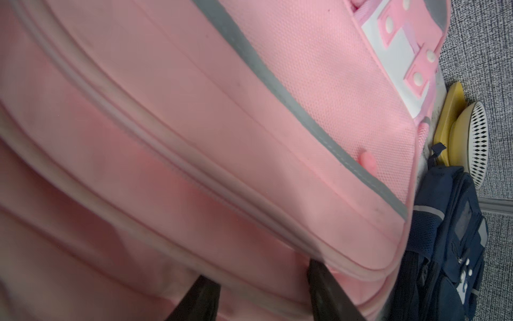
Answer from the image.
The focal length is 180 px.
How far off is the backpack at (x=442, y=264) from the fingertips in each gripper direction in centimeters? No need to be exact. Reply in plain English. Should be 32cm to the right, 20cm down and 14cm forward.
